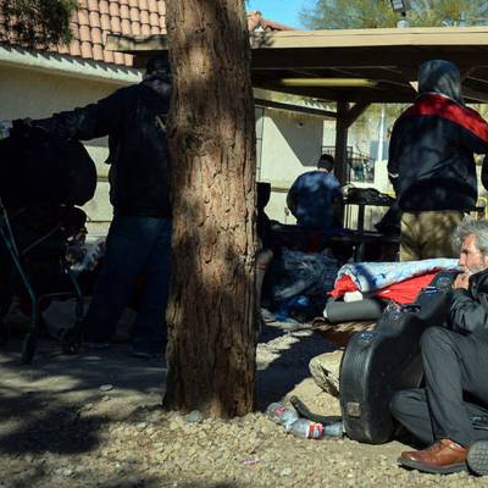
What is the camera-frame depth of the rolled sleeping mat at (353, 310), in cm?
533.2
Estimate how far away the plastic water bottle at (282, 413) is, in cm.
499.6
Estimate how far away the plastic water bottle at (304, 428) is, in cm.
482.8
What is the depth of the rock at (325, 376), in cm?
553.9
